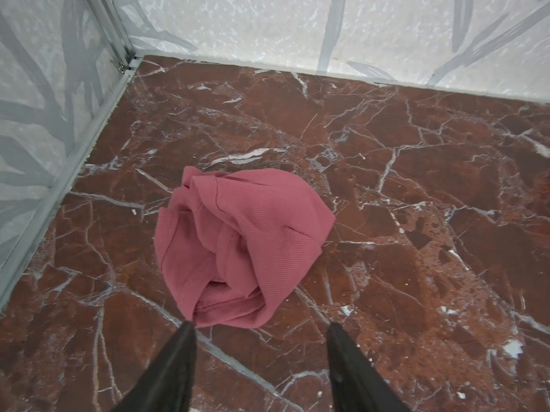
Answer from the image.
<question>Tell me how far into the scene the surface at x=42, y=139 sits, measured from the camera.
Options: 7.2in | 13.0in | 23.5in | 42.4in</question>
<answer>13.0in</answer>
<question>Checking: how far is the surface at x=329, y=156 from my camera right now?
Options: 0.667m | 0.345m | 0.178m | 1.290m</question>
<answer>0.345m</answer>
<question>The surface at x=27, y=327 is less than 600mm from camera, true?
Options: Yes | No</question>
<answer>Yes</answer>
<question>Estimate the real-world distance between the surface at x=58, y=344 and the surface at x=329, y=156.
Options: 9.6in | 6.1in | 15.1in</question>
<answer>15.1in</answer>
